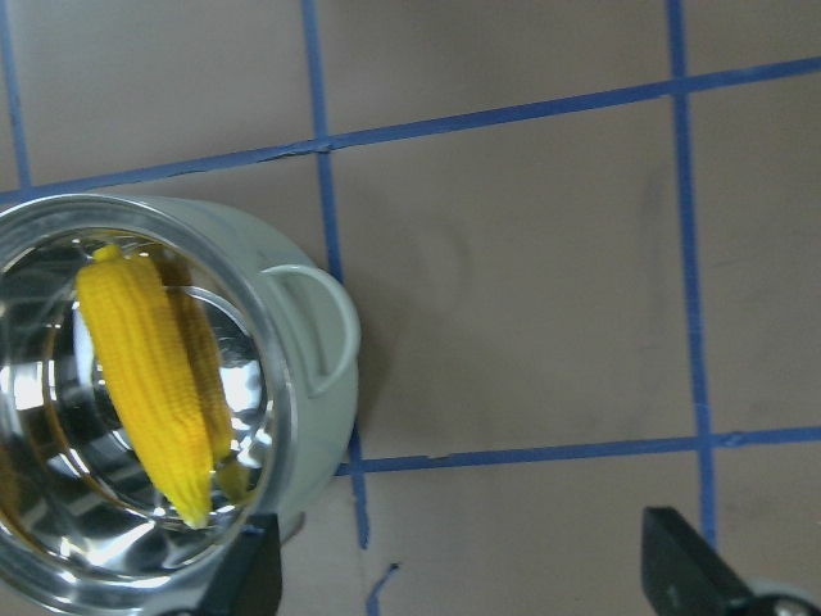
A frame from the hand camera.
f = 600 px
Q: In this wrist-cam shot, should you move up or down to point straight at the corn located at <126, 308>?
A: up
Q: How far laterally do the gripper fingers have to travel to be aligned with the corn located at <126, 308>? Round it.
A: left 19 cm
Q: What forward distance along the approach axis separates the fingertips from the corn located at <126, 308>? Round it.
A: 20 cm
